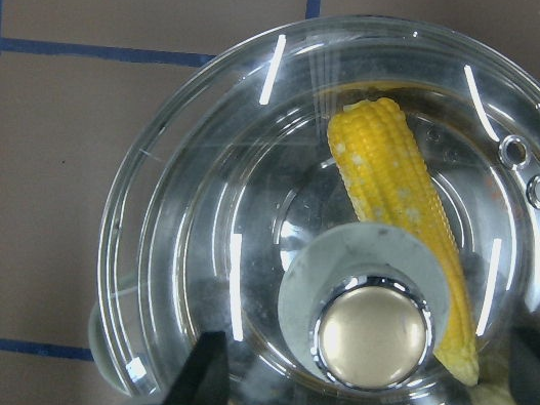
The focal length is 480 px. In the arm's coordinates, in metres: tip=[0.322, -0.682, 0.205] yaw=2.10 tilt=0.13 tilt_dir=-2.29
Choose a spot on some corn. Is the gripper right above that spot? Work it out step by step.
Corn: pixel (374, 148)
Going straight down, the gripper lands at: (364, 334)
Gap right in the picture: about 0.010 m
Gap up in the picture: about 0.070 m
Picture right, in the arm's axes = (cos(yaw), sin(yaw)) = (cos(2.10), sin(2.10)) = (-0.505, 0.863)
Picture up, in the arm's axes = (-sin(yaw), cos(yaw)) = (-0.863, -0.505)
Move = gap right * picture right + gap up * picture up = 0.010 * (-0.505, 0.863) + 0.070 * (-0.863, -0.505) = (-0.065, -0.027) m
Goal = tip + move = (0.322, -0.682) + (-0.065, -0.027) = (0.257, -0.709) m
Length of the move = sqrt((-0.065)^2 + (-0.027)^2) = 0.070 m
Lined up (within 0.02 m)? 0.070 >= 0.02, so no
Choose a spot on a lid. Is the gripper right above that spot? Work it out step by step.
Lid: pixel (180, 230)
Going straight down, the gripper lands at: (364, 334)
Gap right in the picture: about -0.091 m
Gap up in the picture: about 0.029 m
Picture right, in the arm's axes = (cos(yaw), sin(yaw)) = (cos(2.10), sin(2.10)) = (-0.505, 0.863)
Picture up, in the arm's axes = (-sin(yaw), cos(yaw)) = (-0.863, -0.505)
Move = gap right * picture right + gap up * picture up = -0.091 * (-0.505, 0.863) + 0.029 * (-0.863, -0.505) = (0.021, -0.093) m
Goal = tip + move = (0.322, -0.682) + (0.021, -0.093) = (0.343, -0.775) m
Length of the move = sqrt(0.021^2 + (-0.093)^2) = 0.095 m
Lined up (within 0.02 m)? 0.095 >= 0.02, so no
